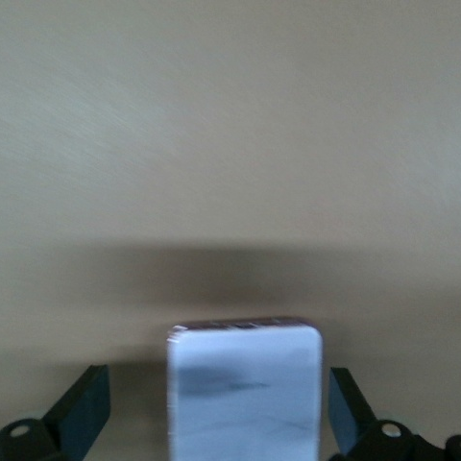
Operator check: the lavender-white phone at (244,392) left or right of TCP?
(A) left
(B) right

B

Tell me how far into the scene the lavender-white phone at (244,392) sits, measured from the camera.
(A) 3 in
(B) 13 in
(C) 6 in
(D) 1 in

C

